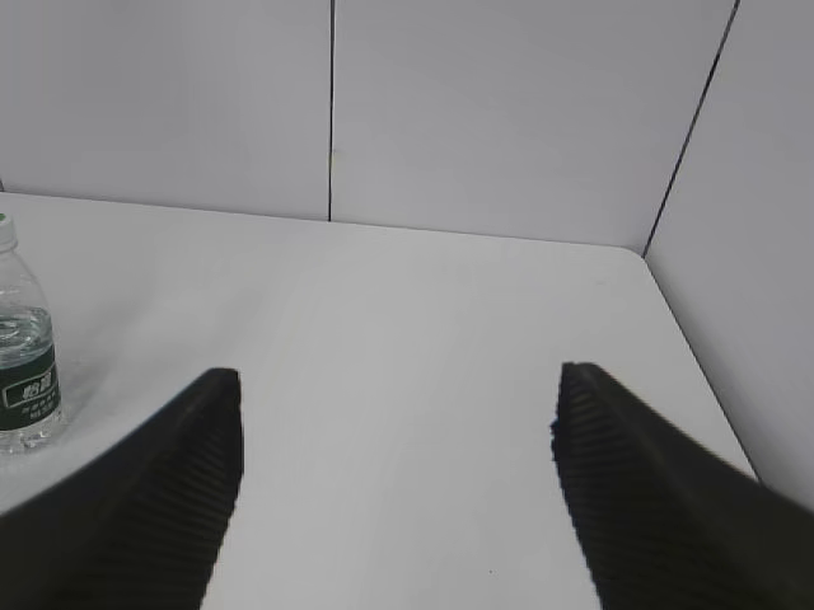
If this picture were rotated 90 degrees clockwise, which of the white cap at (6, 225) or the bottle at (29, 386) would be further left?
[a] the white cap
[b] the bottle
[b]
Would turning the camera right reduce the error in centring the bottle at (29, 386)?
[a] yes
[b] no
[b]
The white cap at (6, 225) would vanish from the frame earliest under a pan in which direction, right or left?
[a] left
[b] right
[b]
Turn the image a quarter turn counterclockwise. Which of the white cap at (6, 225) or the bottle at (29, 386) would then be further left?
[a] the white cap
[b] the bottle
[a]
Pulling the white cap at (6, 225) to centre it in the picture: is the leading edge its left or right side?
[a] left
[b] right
[b]
